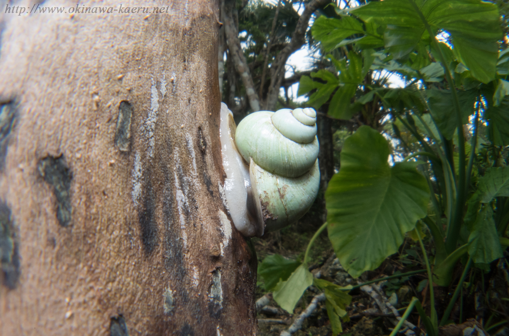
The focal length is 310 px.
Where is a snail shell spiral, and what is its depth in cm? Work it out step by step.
Position in the image: (272, 168)
Opposite edges: (258, 235), (283, 109)
Size in pixels = √((283 − 258)² + (235 − 109)²) = 128 px
Physical size ≈ 4.0 cm
Depth = focal length × physical size / size in pixels = 310 × 4.0 / 128 = 9.7 cm
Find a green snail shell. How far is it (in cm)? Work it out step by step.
Position in the image: (280, 140)
Opposite edges: (235, 134), (317, 146)
Size in pixels = √((317 − 235)² + (146 − 134)²) = 83 px
Physical size ≈ 2.6 cm
Depth = focal length × physical size / size in pixels = 310 × 2.6 / 83 = 9.7 cm
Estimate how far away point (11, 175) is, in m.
0.060
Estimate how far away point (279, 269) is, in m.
0.139
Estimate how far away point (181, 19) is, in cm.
8.6
